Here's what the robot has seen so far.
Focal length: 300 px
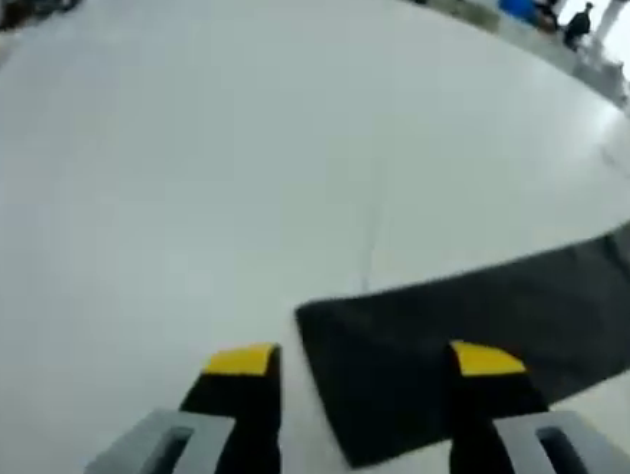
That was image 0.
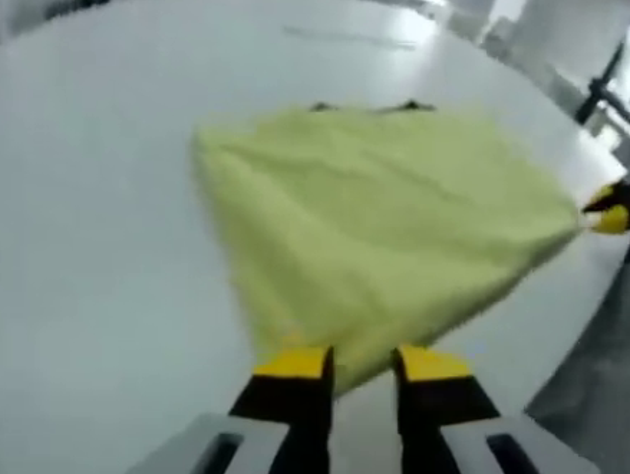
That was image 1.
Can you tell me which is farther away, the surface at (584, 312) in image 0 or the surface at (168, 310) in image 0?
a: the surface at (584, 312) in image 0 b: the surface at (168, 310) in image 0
a: the surface at (584, 312) in image 0
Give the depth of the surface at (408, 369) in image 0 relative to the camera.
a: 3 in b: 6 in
b: 6 in
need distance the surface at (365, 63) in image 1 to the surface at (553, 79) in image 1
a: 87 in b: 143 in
a: 87 in
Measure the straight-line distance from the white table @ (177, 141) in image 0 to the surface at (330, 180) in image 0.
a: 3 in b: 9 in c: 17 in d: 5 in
d: 5 in
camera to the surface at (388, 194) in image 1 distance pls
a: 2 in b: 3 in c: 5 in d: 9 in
d: 9 in
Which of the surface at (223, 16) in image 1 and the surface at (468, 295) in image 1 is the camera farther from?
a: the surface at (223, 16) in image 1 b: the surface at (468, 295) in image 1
a: the surface at (223, 16) in image 1
